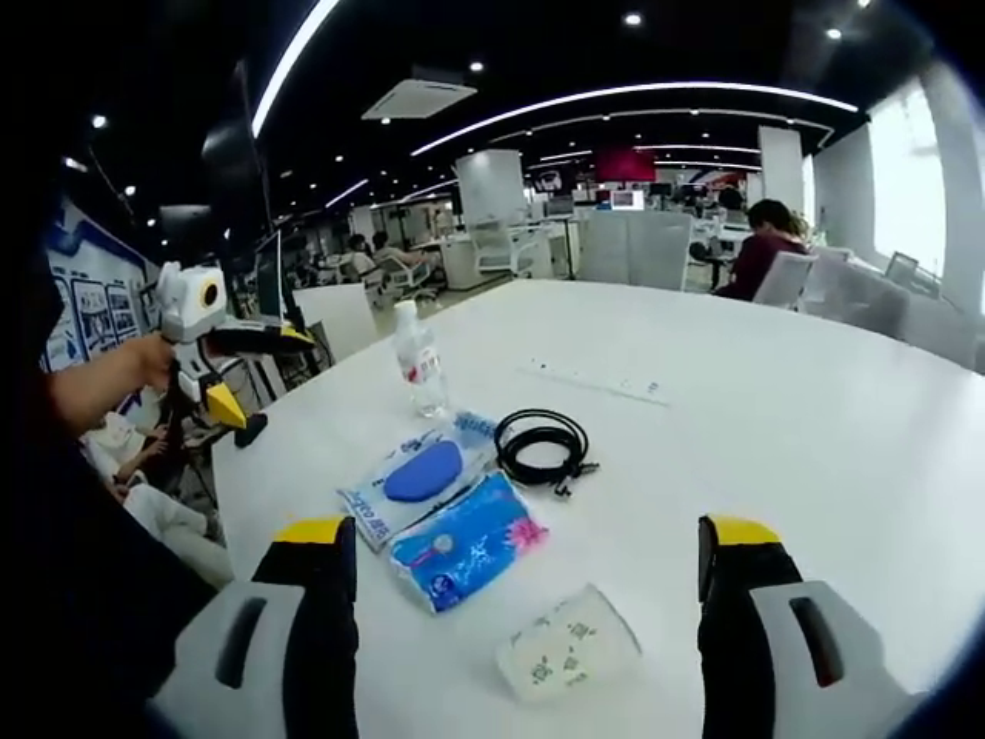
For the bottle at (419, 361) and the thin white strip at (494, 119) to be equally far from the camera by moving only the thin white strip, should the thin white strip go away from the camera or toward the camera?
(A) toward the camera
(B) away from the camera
A
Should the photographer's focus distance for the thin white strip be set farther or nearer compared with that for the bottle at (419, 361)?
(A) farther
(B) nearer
A
